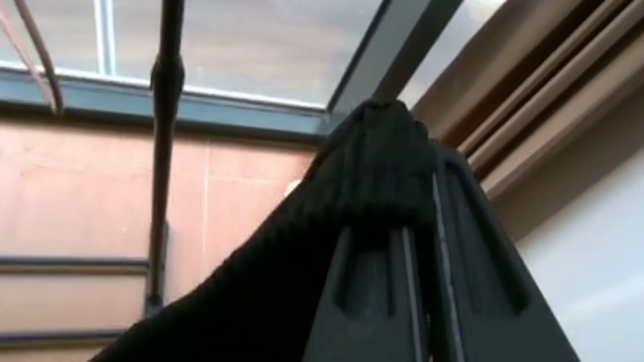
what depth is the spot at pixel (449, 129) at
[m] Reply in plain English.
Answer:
Its depth is about 1.24 metres.
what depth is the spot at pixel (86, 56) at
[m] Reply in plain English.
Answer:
Its depth is about 1.39 metres.
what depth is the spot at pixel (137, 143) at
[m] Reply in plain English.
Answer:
Its depth is about 1.33 metres.
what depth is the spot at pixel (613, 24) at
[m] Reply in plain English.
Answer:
Its depth is about 0.88 metres.
